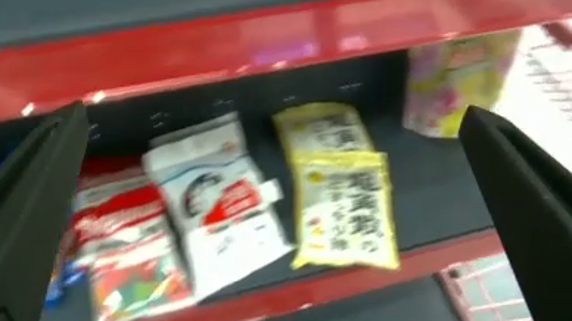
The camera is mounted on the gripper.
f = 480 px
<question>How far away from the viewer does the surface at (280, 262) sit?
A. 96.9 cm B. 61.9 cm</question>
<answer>B</answer>
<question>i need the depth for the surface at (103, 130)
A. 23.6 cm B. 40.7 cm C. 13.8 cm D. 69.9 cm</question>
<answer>D</answer>
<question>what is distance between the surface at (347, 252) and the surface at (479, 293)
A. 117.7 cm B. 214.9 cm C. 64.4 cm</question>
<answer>C</answer>
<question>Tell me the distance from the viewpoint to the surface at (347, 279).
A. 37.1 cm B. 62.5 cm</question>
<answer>B</answer>
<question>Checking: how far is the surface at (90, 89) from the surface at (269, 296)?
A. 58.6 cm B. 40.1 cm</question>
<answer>B</answer>
